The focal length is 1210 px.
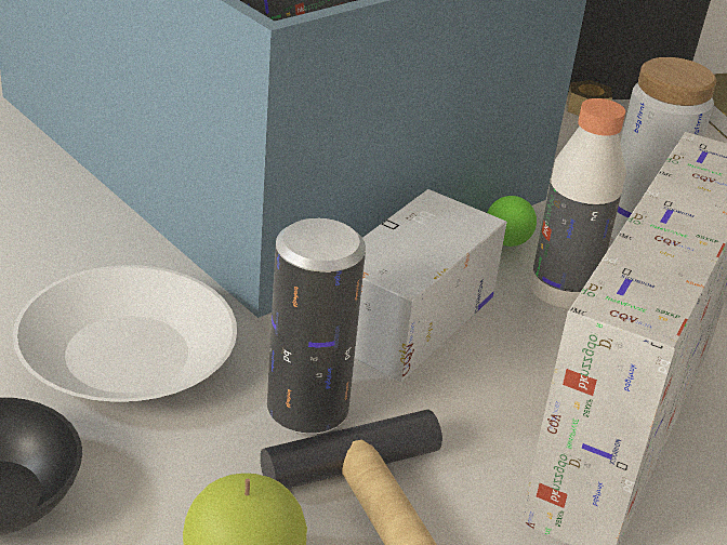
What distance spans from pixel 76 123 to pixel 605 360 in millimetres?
539

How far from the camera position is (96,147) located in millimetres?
979

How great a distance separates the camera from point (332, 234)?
0.714m

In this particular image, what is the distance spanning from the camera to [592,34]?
116.3 cm

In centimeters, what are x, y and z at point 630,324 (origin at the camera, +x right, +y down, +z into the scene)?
(13.6, 2.7, 62.5)

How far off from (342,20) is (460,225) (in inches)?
6.86

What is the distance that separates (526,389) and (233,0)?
32.2 cm

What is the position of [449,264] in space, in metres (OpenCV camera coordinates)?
(0.058, -0.005, 0.816)

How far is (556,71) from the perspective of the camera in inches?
37.37

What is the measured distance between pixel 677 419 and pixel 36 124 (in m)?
0.601

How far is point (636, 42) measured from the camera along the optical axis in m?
1.164

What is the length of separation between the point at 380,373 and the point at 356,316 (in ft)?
0.341

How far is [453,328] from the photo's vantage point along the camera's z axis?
86.1cm

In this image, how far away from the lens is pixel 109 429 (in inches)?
29.68

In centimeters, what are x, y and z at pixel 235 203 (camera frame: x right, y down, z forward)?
(-8.9, -4.8, 83.5)

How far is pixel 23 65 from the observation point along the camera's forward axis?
3.417ft

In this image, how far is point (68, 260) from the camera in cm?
89.9
